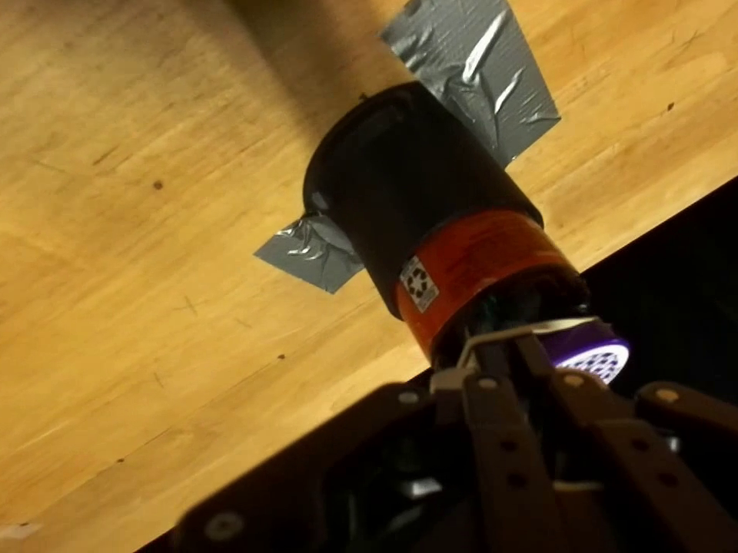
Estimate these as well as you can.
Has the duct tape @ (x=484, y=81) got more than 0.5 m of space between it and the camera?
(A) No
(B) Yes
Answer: (A)
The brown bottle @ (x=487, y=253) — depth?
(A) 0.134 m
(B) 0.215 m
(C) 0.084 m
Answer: (B)
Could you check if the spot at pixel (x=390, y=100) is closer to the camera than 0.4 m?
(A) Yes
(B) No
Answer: (A)
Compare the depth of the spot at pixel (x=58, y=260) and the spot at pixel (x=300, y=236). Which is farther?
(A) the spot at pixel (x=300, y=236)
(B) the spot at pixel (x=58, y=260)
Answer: (A)
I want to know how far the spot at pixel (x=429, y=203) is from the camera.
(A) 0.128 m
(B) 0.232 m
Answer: (B)
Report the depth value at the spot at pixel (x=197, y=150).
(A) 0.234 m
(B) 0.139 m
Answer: (A)
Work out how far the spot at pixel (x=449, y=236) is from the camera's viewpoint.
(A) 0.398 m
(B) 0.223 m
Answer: (B)
